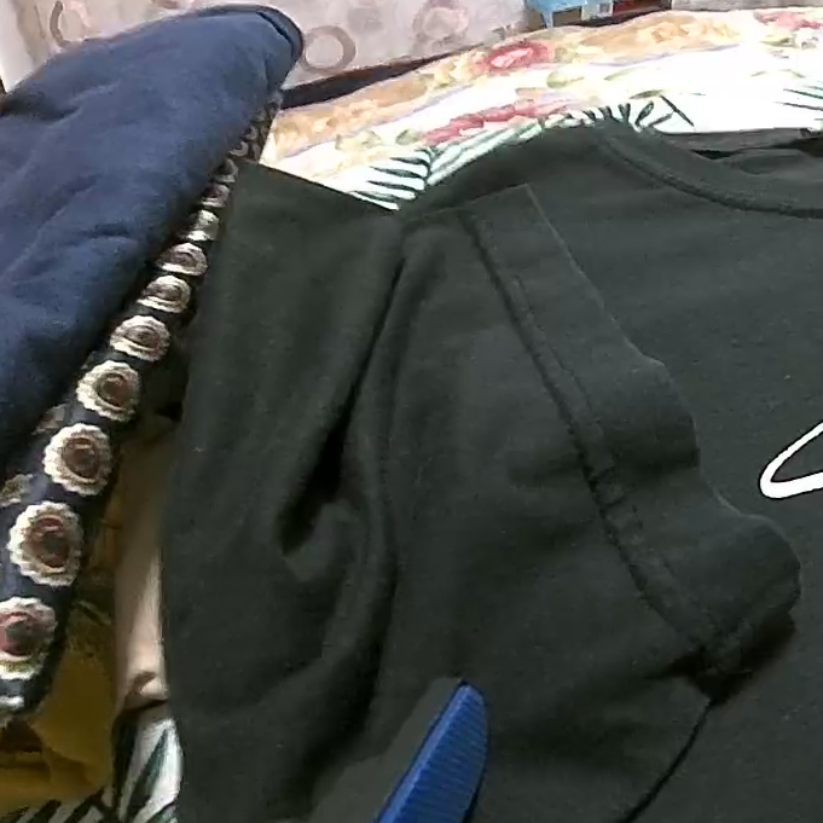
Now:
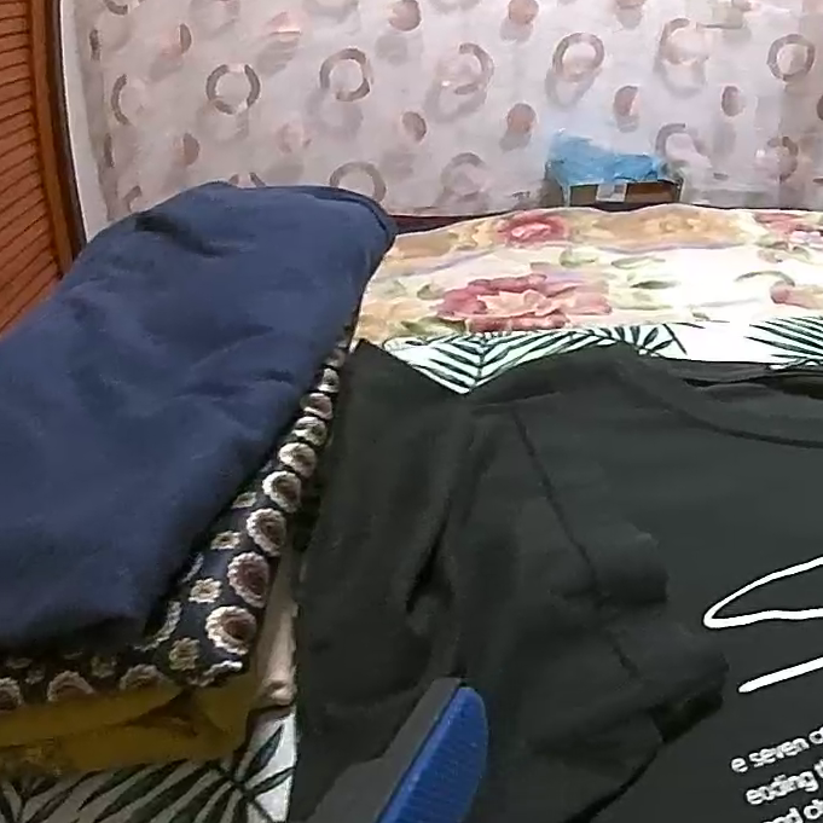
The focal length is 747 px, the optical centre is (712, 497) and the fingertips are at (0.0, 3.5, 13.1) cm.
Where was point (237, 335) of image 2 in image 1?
[69, 194]
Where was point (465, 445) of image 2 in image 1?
[392, 271]
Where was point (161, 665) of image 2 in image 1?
out of view
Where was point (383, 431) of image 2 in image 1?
[270, 272]
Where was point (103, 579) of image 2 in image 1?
out of view
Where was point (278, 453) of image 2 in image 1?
[109, 339]
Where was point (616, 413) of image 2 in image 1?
[605, 199]
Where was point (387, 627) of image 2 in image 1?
[262, 573]
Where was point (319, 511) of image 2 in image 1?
[185, 412]
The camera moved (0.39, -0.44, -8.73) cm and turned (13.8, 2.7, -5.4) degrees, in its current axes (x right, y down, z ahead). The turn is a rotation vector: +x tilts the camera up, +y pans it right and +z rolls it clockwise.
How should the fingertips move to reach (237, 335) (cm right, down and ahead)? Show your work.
Match in image 1: (69, 194)
Lens distortion: too large to triangulate
Depth by eye ~ 22.3 cm
Right of the camera ~ -17.0 cm
Down from the camera ~ -5.8 cm
Offset = (right, down, depth) - fingertips = (-17.0, -5.8, 22.3) - (0.0, 3.5, 13.1) = (-17.0, -9.3, 9.2) cm
Between the fingers? no
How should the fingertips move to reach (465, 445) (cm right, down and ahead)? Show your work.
Match in image 1: (392, 271)
Lens distortion: too large to triangulate
Depth by eye ~ 26.5 cm
Right of the camera ~ -9.1 cm
Down from the camera ~ -1.9 cm
Offset = (right, down, depth) - fingertips = (-9.1, -1.9, 26.5) - (0.0, 3.5, 13.1) = (-9.1, -5.4, 13.4) cm
Between the fingers? no
